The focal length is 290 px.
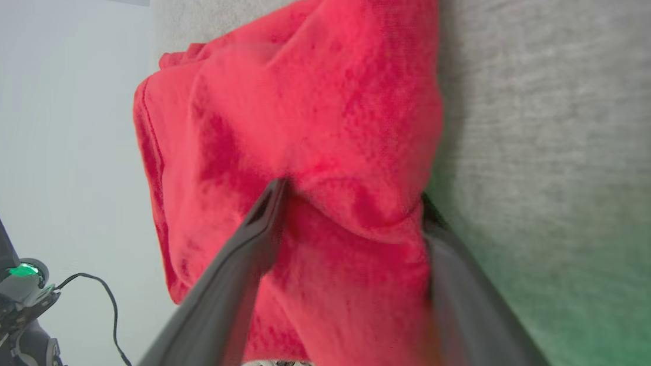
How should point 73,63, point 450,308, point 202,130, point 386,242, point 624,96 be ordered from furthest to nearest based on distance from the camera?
1. point 73,63
2. point 202,130
3. point 386,242
4. point 450,308
5. point 624,96

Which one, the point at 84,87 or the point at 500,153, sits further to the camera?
the point at 84,87

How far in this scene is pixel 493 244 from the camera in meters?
0.07

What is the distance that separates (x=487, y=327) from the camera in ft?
0.19

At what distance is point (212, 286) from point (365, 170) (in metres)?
0.05

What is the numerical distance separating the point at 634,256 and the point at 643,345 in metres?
0.02

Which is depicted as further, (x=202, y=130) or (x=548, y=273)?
(x=202, y=130)

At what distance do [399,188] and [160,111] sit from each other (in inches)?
6.94

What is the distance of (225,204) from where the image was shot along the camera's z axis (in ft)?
0.41

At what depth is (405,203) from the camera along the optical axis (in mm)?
80

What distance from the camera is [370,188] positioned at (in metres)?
0.08

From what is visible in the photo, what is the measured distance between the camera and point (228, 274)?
0.230 feet

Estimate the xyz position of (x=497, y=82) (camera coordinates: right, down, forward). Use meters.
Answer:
(0.038, -0.022, 0.061)

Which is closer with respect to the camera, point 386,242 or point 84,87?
point 386,242

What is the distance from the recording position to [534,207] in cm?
6.1

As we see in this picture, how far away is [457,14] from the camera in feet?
0.21

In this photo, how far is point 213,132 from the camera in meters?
0.13

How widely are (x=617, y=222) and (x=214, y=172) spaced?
132mm

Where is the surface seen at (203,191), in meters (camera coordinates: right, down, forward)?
(-0.055, 0.004, 0.132)

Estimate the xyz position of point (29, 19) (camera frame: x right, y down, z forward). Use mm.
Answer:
(-711, -390, 657)

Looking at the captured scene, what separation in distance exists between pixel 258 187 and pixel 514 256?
0.09 m

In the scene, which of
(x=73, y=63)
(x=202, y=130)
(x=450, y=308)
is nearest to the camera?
(x=450, y=308)

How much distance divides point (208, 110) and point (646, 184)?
141 mm
